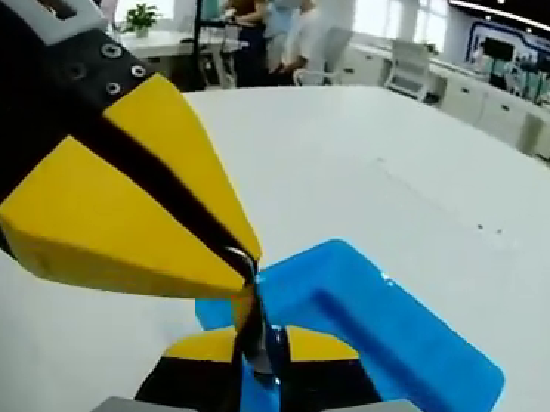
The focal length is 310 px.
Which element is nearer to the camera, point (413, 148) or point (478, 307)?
point (478, 307)

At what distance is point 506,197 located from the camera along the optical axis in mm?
451

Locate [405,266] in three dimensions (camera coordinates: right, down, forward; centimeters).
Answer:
(13.5, 6.5, 29.9)

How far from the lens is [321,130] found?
59.5 centimetres

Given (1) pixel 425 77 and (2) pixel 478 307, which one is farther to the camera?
(1) pixel 425 77

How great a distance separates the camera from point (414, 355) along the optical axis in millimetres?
191

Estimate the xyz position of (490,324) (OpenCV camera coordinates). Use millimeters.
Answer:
(207, 120, 234)

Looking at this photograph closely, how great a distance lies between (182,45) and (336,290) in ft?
6.680

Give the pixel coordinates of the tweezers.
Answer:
(252,309)

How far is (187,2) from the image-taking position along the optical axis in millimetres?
3263

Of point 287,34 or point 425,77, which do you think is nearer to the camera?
point 287,34

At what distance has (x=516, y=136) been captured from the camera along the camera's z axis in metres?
1.782

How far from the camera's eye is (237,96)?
29.15 inches

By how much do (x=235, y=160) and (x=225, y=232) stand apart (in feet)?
1.300

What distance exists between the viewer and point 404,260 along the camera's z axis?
1.008ft

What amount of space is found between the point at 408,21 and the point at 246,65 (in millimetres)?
4054

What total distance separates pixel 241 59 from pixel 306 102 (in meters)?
1.701

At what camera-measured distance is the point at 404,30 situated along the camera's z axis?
177.28 inches
